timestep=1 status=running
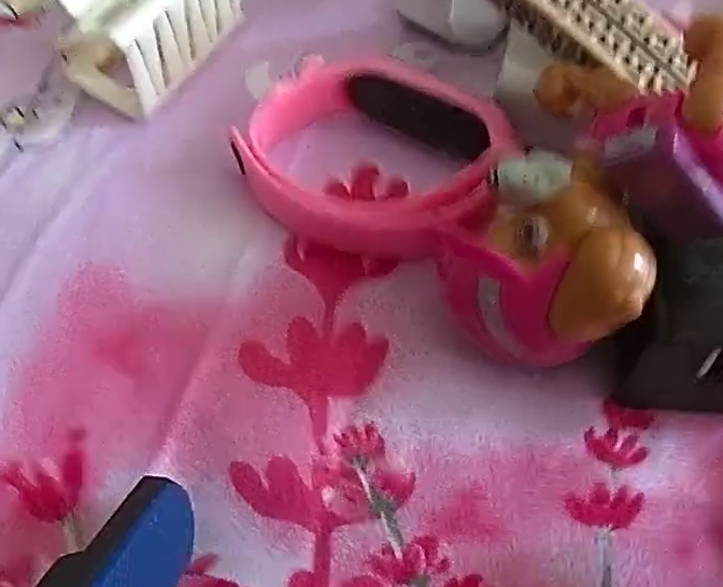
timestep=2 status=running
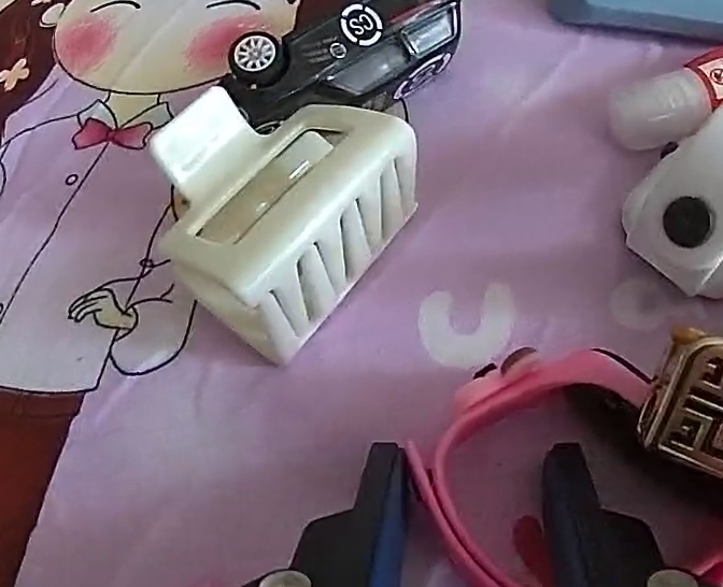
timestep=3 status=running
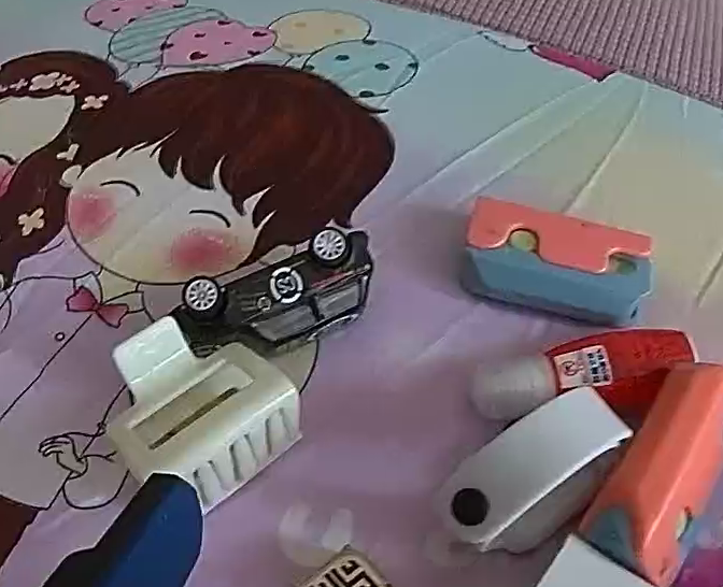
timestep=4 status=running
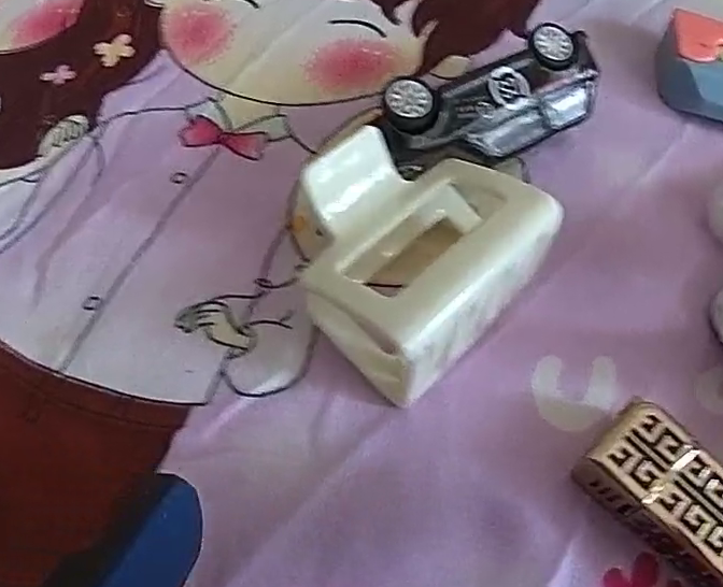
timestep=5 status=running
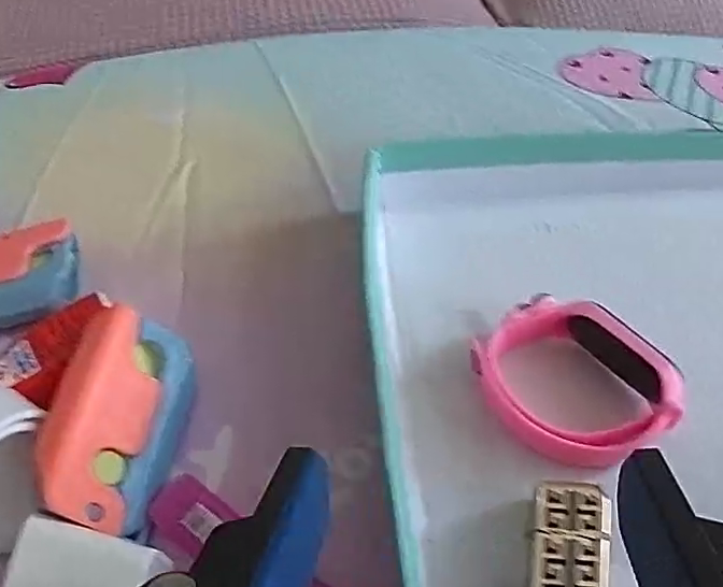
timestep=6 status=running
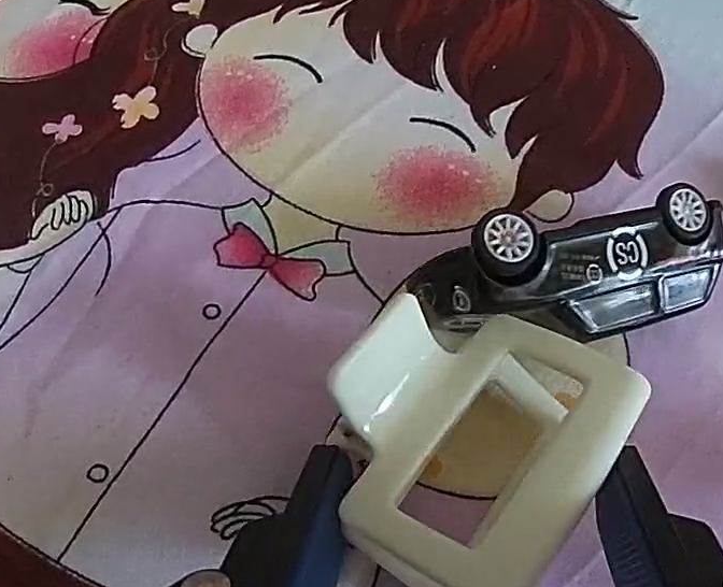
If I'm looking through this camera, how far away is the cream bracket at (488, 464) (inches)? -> 5.2
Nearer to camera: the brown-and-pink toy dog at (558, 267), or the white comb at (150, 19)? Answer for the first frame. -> brown-and-pink toy dog
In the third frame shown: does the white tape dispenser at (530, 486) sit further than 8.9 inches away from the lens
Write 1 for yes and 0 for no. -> 0
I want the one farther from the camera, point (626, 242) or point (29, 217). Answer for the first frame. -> point (29, 217)
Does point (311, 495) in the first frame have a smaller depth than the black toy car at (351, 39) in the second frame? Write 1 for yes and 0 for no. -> 1
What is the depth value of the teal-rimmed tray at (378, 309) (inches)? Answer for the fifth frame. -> 7.9
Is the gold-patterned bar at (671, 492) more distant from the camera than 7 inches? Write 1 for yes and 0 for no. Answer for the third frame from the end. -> 0
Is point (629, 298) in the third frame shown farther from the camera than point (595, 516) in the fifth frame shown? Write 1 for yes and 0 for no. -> 1
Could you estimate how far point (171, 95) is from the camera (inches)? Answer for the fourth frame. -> 7.6
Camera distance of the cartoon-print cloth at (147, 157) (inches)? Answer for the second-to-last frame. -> 11.5
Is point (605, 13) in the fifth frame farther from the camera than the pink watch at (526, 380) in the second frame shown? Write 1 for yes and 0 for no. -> 1
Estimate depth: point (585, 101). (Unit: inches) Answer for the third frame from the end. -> 6.5
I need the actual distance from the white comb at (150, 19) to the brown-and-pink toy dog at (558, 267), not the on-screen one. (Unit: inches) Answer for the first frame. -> 4.7
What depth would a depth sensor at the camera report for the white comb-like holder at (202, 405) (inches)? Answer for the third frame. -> 7.2
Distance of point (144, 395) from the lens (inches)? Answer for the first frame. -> 5.2
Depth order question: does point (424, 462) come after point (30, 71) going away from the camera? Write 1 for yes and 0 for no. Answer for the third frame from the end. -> 0
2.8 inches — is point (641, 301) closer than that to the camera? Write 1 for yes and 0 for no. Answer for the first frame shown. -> 0
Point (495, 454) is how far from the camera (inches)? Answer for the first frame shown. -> 4.9
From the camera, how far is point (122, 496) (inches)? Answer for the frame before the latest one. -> 7.1
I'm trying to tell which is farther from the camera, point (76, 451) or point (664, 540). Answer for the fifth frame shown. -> point (76, 451)
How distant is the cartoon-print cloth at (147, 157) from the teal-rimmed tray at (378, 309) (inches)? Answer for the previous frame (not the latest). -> 6.1
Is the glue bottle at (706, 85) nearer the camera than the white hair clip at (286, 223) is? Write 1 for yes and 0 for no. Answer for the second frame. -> 0
